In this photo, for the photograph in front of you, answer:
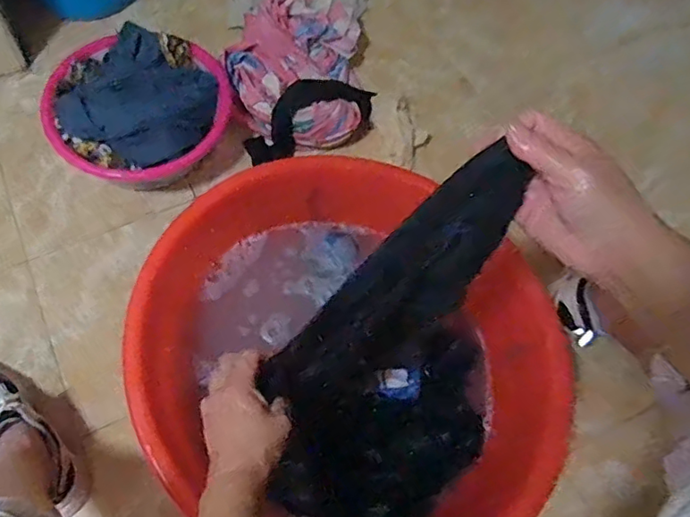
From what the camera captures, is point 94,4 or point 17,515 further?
point 94,4

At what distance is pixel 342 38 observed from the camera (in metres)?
1.04

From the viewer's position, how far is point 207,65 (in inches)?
35.79

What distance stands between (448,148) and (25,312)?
2.635 feet

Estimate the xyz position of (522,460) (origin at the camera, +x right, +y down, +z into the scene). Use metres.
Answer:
(0.206, 0.243, 0.735)

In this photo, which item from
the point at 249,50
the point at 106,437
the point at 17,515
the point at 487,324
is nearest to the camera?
the point at 17,515

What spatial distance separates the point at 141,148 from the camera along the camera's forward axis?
845mm

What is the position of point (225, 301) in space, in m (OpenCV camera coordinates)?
(-0.179, 0.062, 0.797)

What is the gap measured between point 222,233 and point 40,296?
0.30 metres

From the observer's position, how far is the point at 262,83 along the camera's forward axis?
924mm

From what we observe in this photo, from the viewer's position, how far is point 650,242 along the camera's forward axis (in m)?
0.38

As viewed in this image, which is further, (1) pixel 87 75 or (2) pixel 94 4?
(2) pixel 94 4

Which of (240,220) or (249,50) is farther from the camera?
(249,50)

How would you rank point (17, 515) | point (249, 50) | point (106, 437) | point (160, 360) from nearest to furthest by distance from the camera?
point (17, 515), point (160, 360), point (106, 437), point (249, 50)

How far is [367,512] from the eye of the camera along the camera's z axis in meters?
0.72

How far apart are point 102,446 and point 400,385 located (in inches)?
16.48

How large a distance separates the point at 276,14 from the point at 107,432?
0.79m

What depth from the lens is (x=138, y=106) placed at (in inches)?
33.58

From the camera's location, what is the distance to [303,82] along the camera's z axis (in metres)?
0.97

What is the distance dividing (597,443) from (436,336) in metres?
0.27

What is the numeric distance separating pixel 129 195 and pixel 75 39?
1.223ft

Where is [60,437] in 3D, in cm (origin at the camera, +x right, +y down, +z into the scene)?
(-38.4, 24.3, 69.4)

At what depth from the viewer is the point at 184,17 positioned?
1.11m
